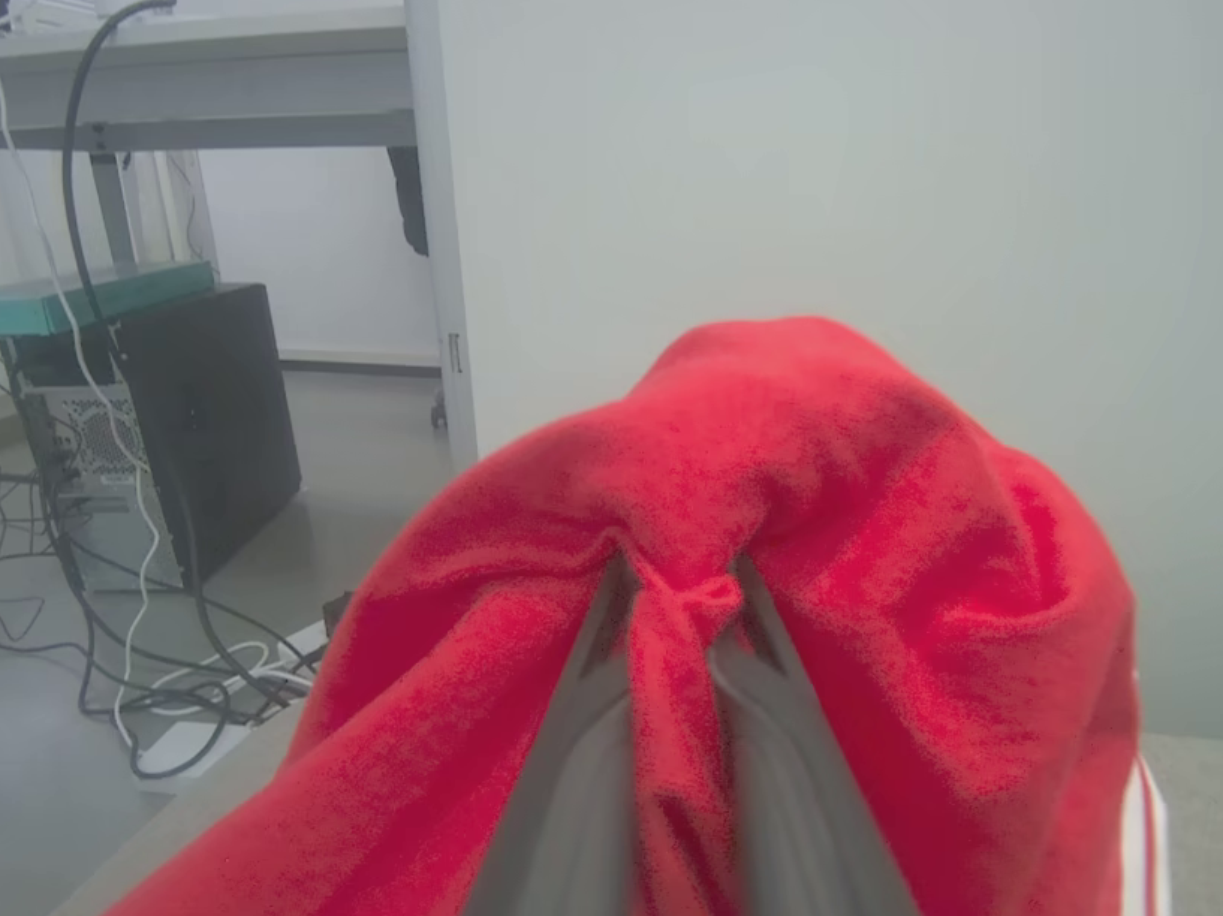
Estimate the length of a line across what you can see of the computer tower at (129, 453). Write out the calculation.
Physical size: about 42.5 cm
Edges: (40, 476), (288, 413)
Apparent size = sqrt((288 - 40)^2 + (476 - 413)^2) = 256 px
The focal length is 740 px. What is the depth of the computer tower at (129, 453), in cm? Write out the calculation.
Distance = focal length * physical size / apparent size = 740 * 42.5 / 256 = 122.9 cm
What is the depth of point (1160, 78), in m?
0.463
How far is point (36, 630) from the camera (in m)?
1.114
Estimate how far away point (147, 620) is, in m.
1.140
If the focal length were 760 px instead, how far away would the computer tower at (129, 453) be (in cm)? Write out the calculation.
Distance = focal length * physical size / apparent size = 760 * 42.5 / 256 = 126.2 cm
